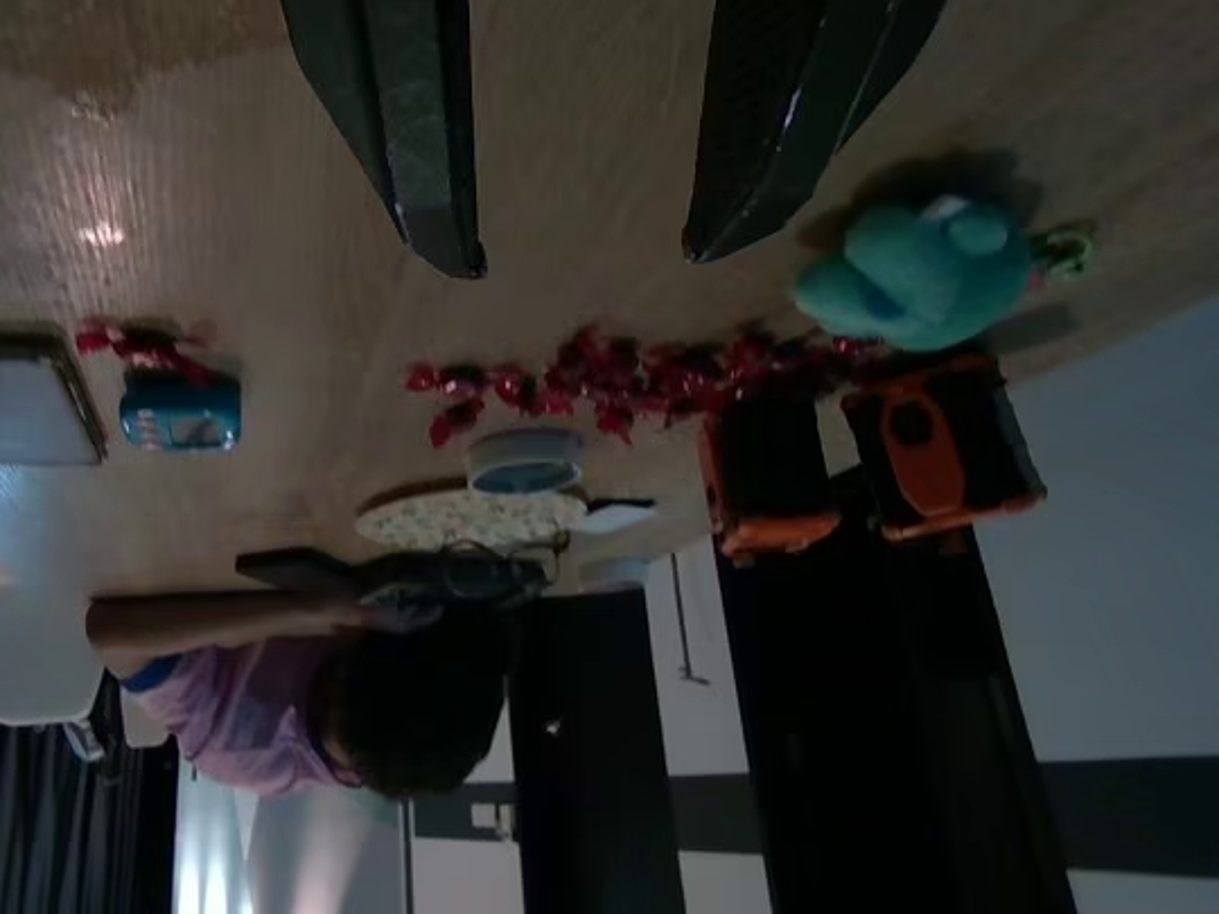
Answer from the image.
(1) Check whether the width of the teal plush toy is under 6 cm.
Solution: no
(2) The teal plush toy — depth? Use a full sentence.
Solution: Measured from the camera, the teal plush toy is 33.7 cm away.
